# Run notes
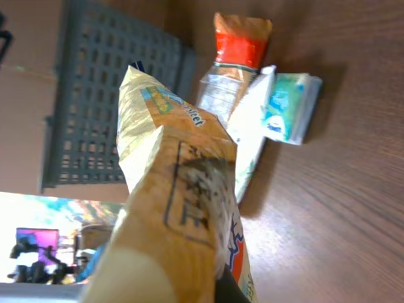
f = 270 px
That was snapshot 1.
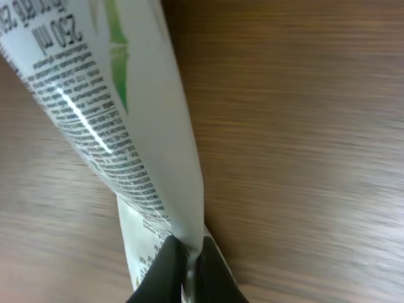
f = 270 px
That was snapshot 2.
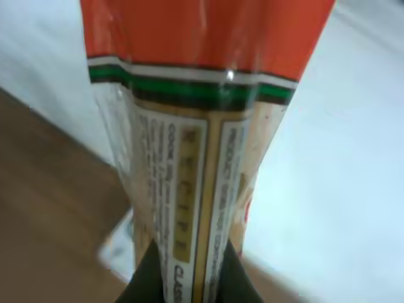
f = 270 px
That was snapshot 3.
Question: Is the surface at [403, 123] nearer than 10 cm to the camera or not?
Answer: No

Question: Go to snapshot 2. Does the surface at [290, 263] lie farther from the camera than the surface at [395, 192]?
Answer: Yes

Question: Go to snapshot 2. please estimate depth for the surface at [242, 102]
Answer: 10.6 cm

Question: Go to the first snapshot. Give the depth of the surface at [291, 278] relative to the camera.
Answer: 29.4 cm

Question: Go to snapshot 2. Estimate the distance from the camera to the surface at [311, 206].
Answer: 11.8 cm

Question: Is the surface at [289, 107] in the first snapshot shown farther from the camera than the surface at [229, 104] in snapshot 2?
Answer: Yes

